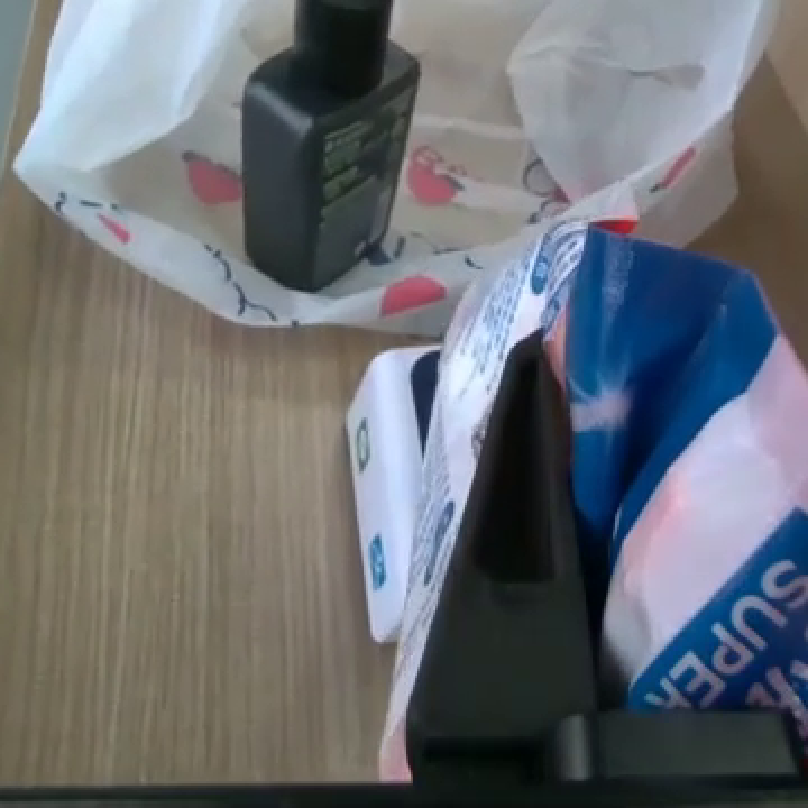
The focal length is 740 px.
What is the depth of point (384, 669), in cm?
25.6
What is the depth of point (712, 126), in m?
0.315
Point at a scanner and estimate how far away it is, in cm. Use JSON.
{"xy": [391, 521], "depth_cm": 23.5}
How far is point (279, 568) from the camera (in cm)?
26.2
